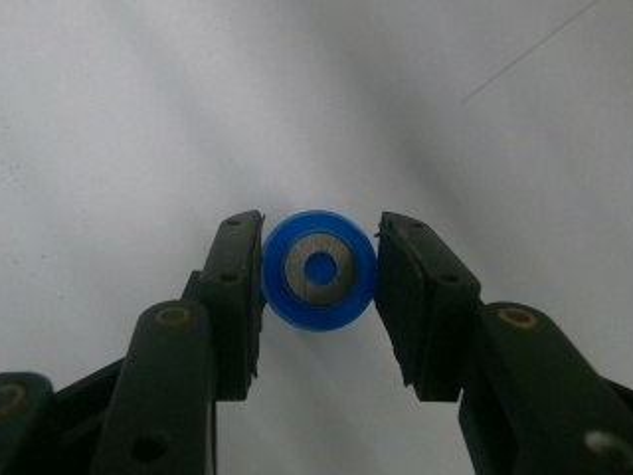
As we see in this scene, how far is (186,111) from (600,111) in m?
0.135

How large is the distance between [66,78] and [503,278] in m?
0.151

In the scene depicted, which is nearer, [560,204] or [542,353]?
[542,353]

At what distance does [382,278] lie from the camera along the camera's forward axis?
0.317ft

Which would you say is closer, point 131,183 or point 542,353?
point 542,353

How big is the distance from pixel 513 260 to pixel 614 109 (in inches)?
2.39

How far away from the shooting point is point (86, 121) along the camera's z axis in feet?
0.416

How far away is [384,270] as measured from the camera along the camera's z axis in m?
0.096

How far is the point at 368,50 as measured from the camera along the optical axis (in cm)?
13.9

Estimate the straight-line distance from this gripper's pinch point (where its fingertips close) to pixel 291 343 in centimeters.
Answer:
3.4

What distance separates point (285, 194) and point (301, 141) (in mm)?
18

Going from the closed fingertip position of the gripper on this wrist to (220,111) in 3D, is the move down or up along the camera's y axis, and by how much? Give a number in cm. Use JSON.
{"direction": "up", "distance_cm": 4.6}

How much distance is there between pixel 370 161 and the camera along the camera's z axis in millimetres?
138

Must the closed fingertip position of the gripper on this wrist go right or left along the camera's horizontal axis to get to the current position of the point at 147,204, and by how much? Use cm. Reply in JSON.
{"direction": "left", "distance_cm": 5.3}

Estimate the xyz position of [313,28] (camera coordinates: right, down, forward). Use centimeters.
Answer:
(-0.1, -6.7, 13.7)

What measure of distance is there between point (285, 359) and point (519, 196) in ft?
0.298

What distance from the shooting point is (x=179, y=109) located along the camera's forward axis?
13.1 centimetres

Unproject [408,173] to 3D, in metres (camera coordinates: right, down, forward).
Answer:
(0.029, -0.021, 0.139)

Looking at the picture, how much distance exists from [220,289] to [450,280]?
0.040 meters

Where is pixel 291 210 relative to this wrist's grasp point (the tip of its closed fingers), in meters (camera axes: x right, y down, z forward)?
(-0.009, -0.015, 0.022)

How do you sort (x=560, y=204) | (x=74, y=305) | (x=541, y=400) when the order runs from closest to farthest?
(x=541, y=400)
(x=74, y=305)
(x=560, y=204)

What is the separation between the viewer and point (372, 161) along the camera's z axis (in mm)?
138

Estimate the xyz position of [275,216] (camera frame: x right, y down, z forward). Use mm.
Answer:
(-13, -7, 134)

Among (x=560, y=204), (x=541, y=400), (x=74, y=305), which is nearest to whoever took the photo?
(x=541, y=400)

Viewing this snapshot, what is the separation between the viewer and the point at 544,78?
0.478 feet

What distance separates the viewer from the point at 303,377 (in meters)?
0.132

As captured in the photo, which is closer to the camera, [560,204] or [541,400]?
[541,400]
